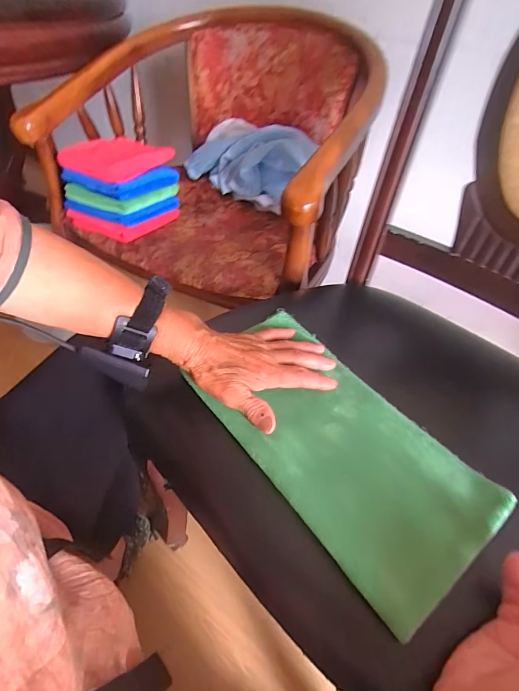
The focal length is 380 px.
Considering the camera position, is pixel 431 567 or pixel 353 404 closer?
pixel 431 567

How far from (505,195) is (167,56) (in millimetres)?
929

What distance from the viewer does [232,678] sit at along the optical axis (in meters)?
0.627

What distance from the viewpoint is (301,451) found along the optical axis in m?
0.353

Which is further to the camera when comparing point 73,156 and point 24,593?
point 73,156

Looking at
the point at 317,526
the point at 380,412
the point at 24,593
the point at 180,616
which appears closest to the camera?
the point at 24,593

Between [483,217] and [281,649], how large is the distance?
2.381 ft

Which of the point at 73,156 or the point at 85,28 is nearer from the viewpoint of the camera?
the point at 73,156

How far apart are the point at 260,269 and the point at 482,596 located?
0.576m

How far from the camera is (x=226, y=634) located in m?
0.663

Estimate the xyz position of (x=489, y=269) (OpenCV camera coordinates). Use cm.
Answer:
(30.7, -10.2, 51.3)

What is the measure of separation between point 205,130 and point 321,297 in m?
0.736

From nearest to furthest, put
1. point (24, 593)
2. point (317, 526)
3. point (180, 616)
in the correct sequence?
point (24, 593) < point (317, 526) < point (180, 616)

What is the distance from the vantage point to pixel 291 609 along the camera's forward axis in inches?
12.39

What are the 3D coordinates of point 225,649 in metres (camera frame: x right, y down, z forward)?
(-0.057, 0.516, 0.652)

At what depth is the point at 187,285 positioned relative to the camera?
2.482ft

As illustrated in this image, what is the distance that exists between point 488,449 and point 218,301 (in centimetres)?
53.2

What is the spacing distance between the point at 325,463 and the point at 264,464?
0.178ft

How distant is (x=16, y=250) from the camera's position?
0.983ft

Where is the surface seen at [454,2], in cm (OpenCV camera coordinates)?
(20.0, -35.2, 39.5)

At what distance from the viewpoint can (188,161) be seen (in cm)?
105.9

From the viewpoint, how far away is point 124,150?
0.824 meters

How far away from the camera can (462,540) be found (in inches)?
11.93
